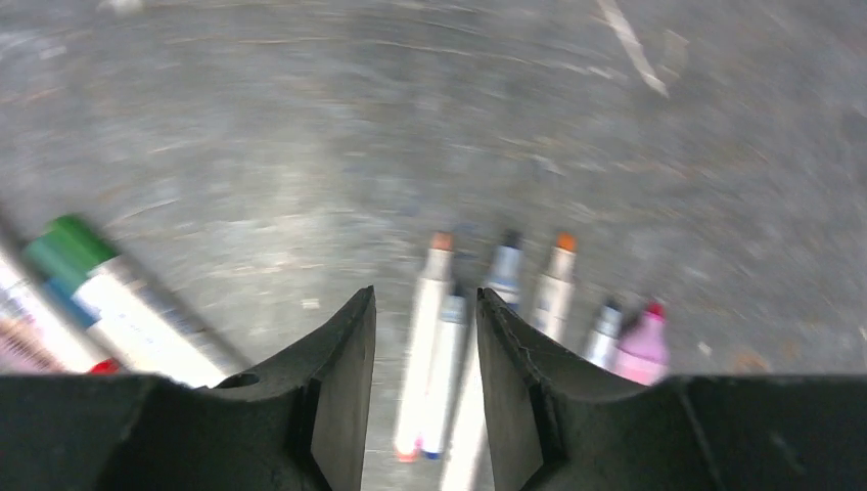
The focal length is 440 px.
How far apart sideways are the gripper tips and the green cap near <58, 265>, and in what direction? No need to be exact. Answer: From here, 7 inches left.
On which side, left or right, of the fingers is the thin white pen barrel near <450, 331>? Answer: I'm going with right.
